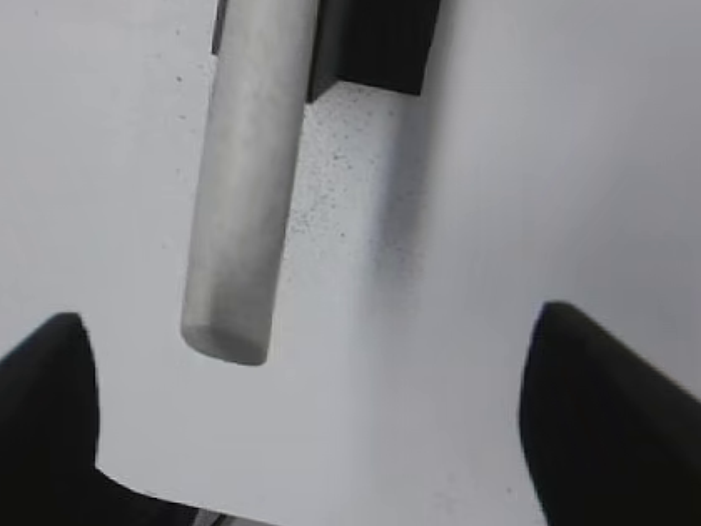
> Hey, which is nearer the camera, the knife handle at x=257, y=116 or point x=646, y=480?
point x=646, y=480
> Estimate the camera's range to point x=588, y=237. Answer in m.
approx. 0.31 m
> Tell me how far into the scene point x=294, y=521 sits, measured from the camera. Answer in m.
approx. 0.35 m
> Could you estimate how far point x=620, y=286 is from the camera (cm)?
approx. 32 cm
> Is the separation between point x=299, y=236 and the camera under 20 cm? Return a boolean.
false
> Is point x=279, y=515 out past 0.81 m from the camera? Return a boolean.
false
